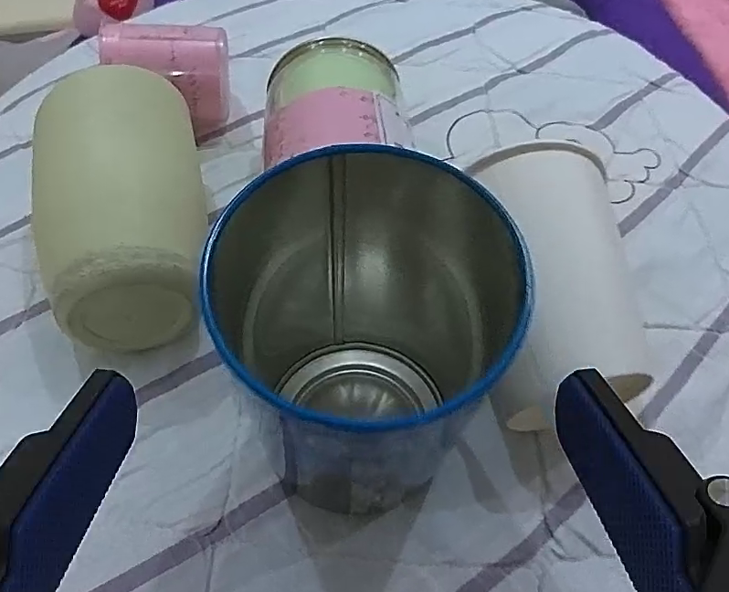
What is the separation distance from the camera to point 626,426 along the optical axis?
0.092 meters

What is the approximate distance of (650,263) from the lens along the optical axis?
0.801 feet

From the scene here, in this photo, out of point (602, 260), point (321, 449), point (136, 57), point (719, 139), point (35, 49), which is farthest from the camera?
point (35, 49)

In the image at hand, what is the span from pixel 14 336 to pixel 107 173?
92 millimetres

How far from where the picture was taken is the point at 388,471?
0.126 metres

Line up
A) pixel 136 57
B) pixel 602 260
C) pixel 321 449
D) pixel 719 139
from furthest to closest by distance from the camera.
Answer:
pixel 719 139 > pixel 136 57 > pixel 602 260 > pixel 321 449

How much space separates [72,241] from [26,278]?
84 millimetres

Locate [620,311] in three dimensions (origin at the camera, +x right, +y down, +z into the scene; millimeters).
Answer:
(82, 7, 167)

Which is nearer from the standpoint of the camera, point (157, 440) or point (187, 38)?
point (157, 440)

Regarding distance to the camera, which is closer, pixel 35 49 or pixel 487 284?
pixel 487 284

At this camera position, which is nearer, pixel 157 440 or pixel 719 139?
pixel 157 440

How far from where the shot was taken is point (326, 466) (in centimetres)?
12.4

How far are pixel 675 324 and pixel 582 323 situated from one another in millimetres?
93

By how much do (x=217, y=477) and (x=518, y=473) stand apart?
0.105 meters

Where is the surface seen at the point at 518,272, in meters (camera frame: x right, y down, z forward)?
(0.031, -0.004, 0.111)

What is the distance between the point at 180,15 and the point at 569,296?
1.218 ft

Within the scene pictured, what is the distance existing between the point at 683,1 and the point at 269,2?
31.14 inches

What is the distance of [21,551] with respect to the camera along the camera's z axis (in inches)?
2.53

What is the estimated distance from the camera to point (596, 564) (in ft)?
0.545

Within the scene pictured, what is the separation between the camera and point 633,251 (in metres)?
0.249

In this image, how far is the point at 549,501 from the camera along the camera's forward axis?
0.182 m

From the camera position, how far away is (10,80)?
82.7 cm

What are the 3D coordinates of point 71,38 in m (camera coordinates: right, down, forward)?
(-0.554, -0.470, 0.876)
